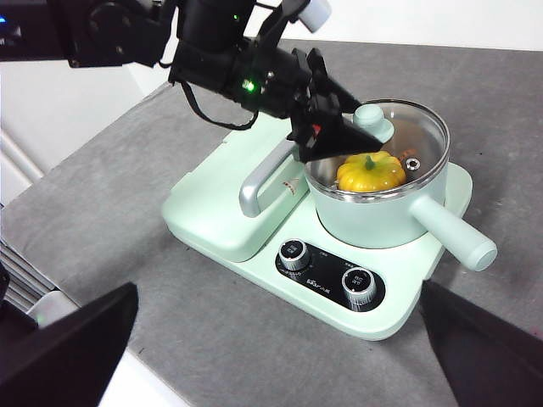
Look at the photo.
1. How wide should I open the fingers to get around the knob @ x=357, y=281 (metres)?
0.032 m
